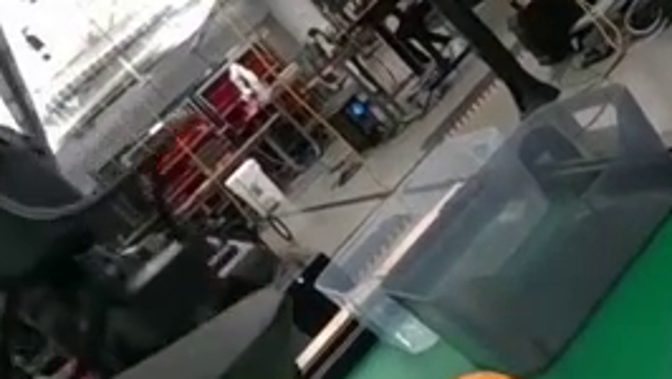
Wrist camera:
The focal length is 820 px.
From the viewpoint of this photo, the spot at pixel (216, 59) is 4.82 m away.
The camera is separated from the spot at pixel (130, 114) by 4.77 m.
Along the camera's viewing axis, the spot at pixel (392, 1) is 4.85 m out.
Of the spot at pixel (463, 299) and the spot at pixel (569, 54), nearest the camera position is the spot at pixel (463, 299).
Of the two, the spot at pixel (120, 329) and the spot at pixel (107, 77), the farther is the spot at pixel (107, 77).
